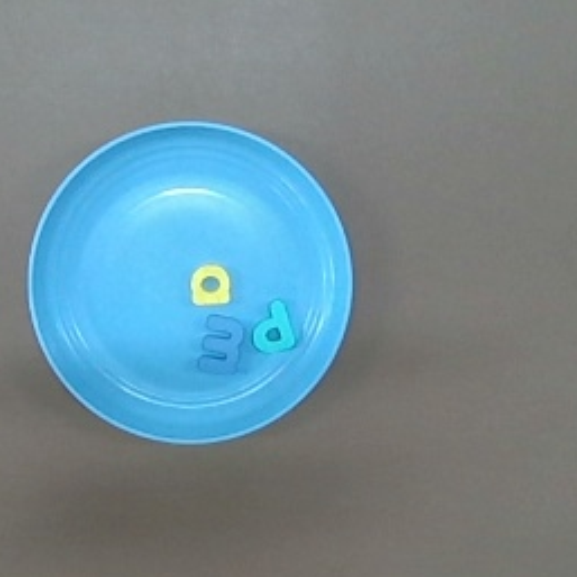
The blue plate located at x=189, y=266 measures 195 millimeters across.
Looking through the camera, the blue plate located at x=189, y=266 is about 547 millimeters away.
